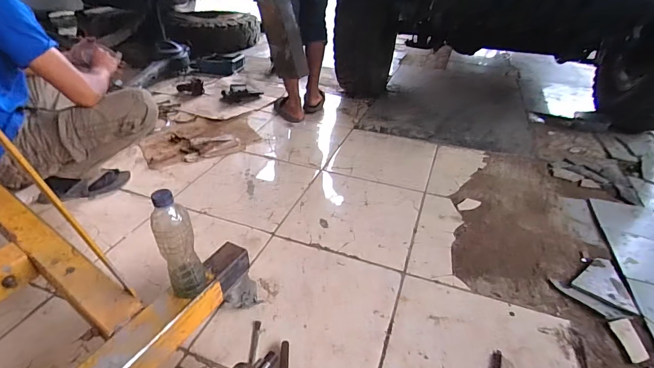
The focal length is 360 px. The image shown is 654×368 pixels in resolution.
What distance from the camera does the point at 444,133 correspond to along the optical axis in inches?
67.05

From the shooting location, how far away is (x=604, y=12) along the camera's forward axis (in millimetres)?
1244

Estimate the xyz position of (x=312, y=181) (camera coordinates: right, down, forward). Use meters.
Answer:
(-0.055, -0.008, 1.315)

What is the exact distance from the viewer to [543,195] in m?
1.285

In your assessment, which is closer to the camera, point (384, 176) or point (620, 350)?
point (620, 350)

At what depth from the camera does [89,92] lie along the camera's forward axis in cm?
100.4

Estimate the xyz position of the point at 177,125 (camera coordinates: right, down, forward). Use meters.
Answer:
(-0.681, -0.266, 1.622)

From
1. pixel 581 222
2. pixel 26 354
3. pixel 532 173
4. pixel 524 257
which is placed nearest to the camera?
pixel 26 354

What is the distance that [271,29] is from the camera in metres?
1.408

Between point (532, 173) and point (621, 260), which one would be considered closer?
point (621, 260)

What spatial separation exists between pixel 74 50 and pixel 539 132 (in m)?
1.980

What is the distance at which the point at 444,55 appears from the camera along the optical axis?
259.5 cm

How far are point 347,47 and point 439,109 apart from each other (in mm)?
584

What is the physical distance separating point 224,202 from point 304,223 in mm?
296

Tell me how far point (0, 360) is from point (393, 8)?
170.3 cm

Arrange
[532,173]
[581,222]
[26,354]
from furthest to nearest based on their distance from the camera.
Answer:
1. [532,173]
2. [581,222]
3. [26,354]

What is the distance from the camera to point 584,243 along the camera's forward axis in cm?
107.5

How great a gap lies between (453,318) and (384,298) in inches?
6.65

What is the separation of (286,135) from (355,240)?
2.426 ft

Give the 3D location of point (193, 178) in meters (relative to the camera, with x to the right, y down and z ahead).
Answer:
(-0.491, -0.020, 1.303)

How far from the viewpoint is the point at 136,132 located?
1071 mm

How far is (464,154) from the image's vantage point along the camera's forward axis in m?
1.466
